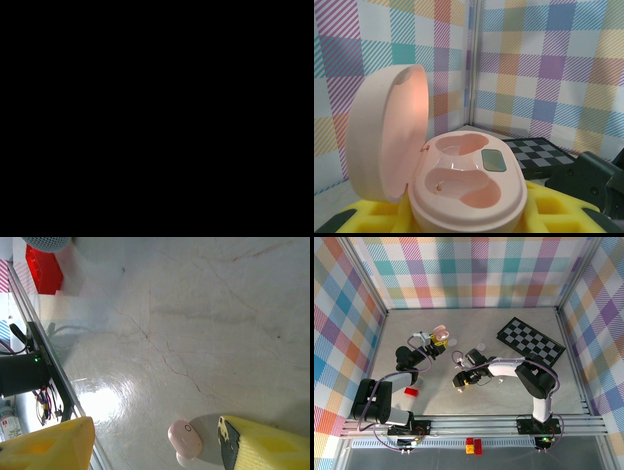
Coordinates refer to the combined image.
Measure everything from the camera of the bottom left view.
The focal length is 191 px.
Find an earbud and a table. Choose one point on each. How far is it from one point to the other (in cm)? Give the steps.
Earbud: pixel (185, 438), depth ≈ 11.0 cm
Table: pixel (203, 324), depth ≈ 10.0 cm
Gap in the image plane ≈ 6.5 cm
Depth gap = 11.0 - 10.0 = 1.0 cm
Distance = √(gap in the image plane² + depth gap²) = √(6.5² + 1.0²) = 6.6 cm
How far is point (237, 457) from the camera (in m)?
0.073
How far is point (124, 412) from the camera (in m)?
0.168
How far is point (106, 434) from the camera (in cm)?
20.0
